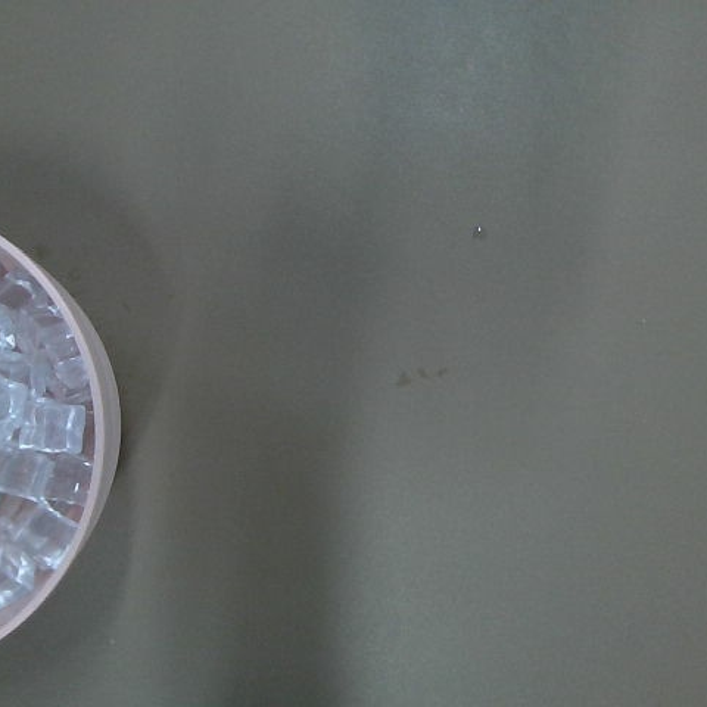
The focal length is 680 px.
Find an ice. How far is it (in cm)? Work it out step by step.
Position in the image: (53, 426)
Endpoints: (24, 422), (82, 430)
Size in the image = √((82 - 24)² + (430 - 422)²) = 59 px
Real size ≈ 2.7 cm
Depth = focal length · real size / size in the image = 680 · 2.7 / 59 = 31.1 cm
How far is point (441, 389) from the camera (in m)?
0.363
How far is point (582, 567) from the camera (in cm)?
35.7
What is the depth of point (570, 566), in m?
0.358
